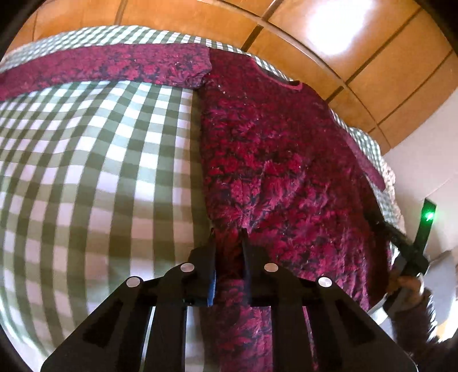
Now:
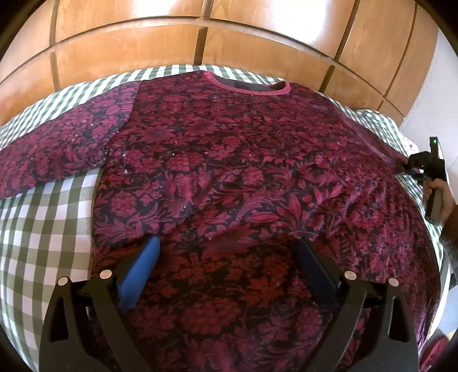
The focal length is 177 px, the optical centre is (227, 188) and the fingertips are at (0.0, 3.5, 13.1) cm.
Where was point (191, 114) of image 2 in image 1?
[246, 82]
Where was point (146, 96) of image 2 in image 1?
[217, 60]
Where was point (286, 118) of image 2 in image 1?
[298, 106]
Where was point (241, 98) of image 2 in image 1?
[273, 84]
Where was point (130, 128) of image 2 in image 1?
[217, 75]
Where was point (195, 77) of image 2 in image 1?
[245, 60]
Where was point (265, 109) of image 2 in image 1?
[286, 96]
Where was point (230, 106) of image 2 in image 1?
[267, 87]
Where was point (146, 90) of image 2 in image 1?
[216, 55]
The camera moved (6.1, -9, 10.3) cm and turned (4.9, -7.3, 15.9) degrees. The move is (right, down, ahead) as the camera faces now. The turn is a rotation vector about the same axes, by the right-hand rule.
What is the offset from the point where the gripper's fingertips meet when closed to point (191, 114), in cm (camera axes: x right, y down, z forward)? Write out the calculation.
Same point in image 1: (246, 82)
Lens distortion: noticeable, but triangulation still works here
Without the rotation = (246, 82) rotated by (-4.9, 7.3, -15.9) degrees = (241, 96)
Shift in x = 241 - 191 = 50 px
Pixels from centre = 241 - 227 = 14 px
Depth = (focal length * move right - pixels from centre * move ahead) / shift = (177 * 6.1 - 14 * 10.3) / 50 = (1079.7 - 144.2) / 50 = 935.5 / 50 = 18.7 cm
Right of the camera: about -4.1 cm
Down from the camera: about -8.5 cm
From the fingertips = (right, down, depth) - fingertips = (-4.1, -8.5, 18.7) - (0.0, 3.5, 13.1) = (-4.1, -12.0, 5.6) cm
Between the fingers? no
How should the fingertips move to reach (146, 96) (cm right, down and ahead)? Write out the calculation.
Same point in image 1: (217, 60)
Lens distortion: noticeable, but triangulation still works here
Without the rotation = (217, 60) rotated by (-4.9, 7.3, -15.9) degrees = (209, 87)
Shift in x = 209 - 146 = 63 px
Pixels from centre = 209 - 227 = -18 px
Depth = (focal length * move right - pixels from centre * move ahead) / shift = (177 * 6.1 - (-18) * 10.3) / 63 = (1079.7 - (-185.4)) / 63 = 1265.1 / 63 = 20.1 cm
Right of the camera: about -11.2 cm
Down from the camera: about -12.7 cm
From the fingertips = (right, down, depth) - fingertips = (-11.2, -12.7, 20.1) - (0.0, 3.5, 13.1) = (-11.2, -16.2, 7.0) cm
Between the fingers? no
